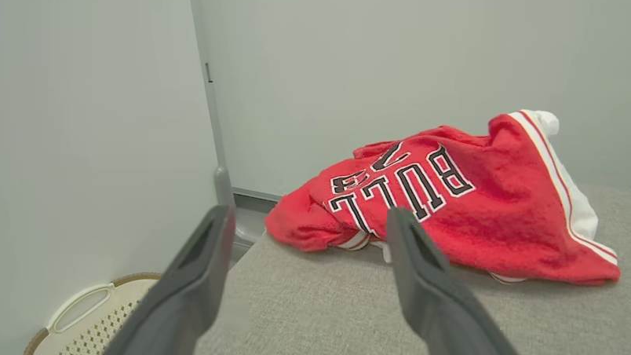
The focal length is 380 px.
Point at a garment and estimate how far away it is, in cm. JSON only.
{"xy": [499, 205], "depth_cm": 29.5}
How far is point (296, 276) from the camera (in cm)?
34.0
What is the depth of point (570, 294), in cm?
28.9
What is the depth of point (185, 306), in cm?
7.5
